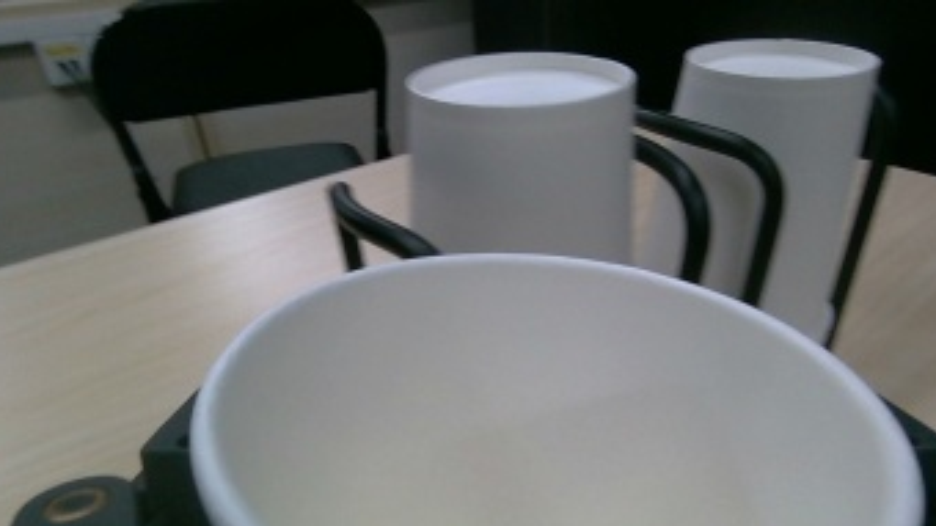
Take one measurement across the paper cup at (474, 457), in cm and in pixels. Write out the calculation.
True span ≈ 7.6 cm
Endpoints: (194, 457), (912, 457)
Span in the image = 912 - 194 = 718 px
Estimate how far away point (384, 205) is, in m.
0.468
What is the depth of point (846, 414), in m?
0.072
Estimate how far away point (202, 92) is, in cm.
92.6
